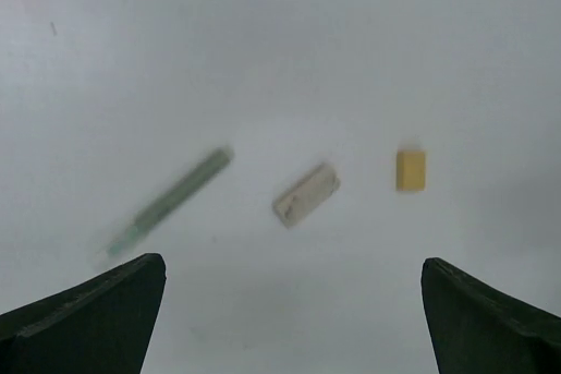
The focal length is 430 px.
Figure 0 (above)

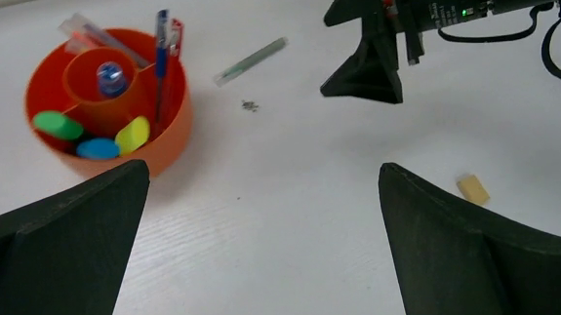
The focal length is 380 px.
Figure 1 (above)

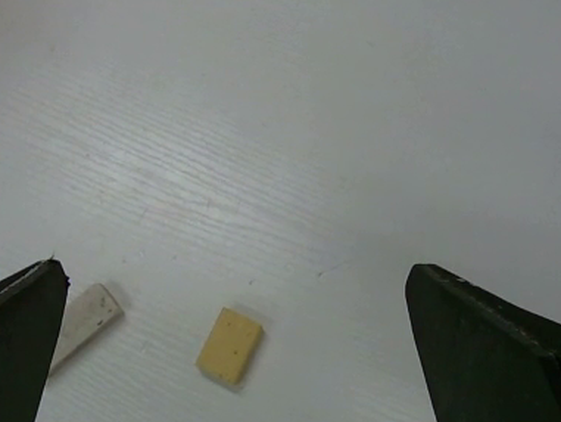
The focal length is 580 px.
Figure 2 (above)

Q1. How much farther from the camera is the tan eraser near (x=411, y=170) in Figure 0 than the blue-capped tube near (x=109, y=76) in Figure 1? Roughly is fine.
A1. 6 centimeters

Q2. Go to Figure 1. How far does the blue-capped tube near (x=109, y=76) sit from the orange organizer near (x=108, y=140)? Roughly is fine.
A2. Roughly 5 centimeters

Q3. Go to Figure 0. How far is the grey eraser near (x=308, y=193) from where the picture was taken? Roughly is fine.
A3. Roughly 34 centimeters

